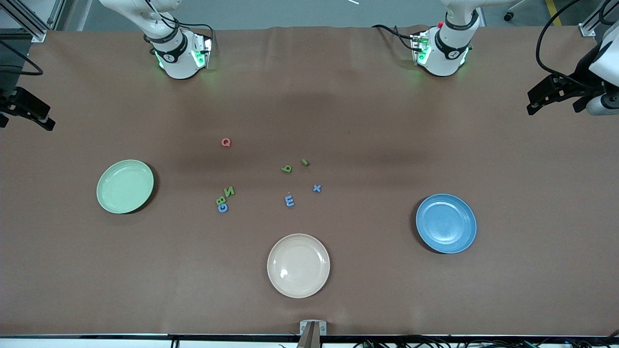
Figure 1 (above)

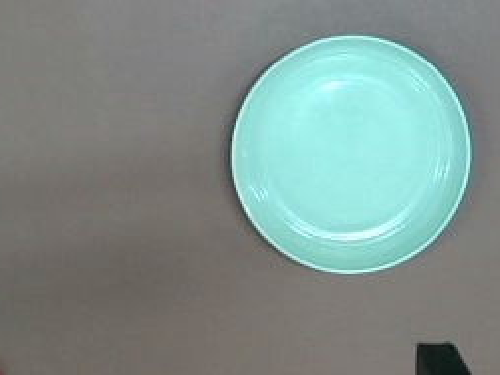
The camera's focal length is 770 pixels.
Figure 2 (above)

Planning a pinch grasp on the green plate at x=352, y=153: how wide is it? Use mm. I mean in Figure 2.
roughly 199 millimeters

